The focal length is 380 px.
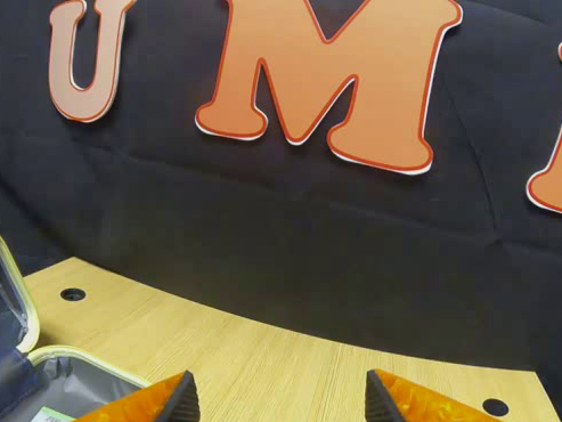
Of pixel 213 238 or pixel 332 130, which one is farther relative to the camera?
pixel 213 238

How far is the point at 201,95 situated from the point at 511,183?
500mm

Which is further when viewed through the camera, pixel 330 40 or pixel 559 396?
pixel 559 396

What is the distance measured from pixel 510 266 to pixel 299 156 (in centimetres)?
38.8

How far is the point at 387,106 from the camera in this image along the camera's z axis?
0.480m

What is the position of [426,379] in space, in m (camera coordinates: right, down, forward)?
(0.259, 0.336, 0.553)

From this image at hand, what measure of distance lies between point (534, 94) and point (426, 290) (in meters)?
0.386

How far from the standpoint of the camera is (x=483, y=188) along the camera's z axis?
1.559ft

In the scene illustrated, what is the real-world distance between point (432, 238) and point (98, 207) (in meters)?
0.637

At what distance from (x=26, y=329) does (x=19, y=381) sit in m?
0.102

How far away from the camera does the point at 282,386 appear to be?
1.679 feet

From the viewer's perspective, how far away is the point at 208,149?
58.5 cm

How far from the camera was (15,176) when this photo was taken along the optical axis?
759 millimetres

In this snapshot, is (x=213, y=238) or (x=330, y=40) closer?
(x=330, y=40)

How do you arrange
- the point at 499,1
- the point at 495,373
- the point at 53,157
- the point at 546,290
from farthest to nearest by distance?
the point at 53,157
the point at 495,373
the point at 546,290
the point at 499,1

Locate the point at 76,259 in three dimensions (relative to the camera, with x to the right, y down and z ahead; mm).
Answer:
(-493, 130, 786)

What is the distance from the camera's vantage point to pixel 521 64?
401 millimetres

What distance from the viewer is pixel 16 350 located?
359mm

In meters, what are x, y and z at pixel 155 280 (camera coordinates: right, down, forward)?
(-0.259, 0.161, 0.718)

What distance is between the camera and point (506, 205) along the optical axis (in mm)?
471

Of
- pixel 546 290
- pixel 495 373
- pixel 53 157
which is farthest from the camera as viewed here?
pixel 53 157

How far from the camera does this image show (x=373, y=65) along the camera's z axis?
467 millimetres

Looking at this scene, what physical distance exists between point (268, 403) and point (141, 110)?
0.582 m
